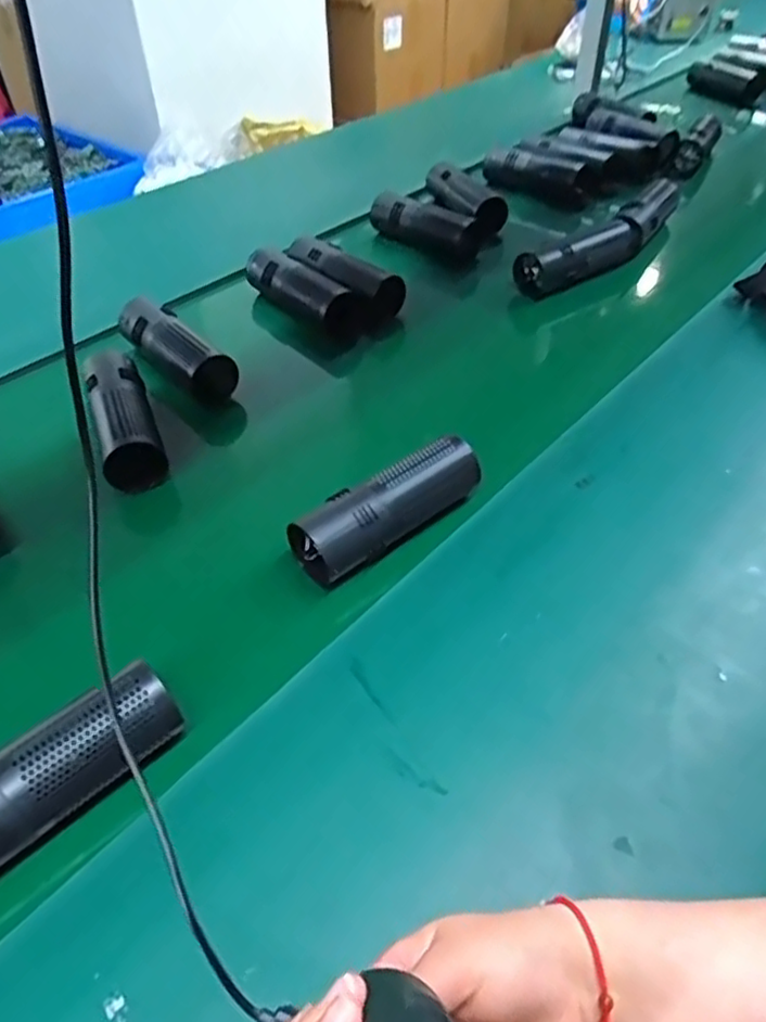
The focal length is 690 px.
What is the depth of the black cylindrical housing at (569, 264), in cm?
93.1
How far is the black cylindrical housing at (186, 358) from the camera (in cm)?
74.8
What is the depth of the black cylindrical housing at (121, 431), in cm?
66.6
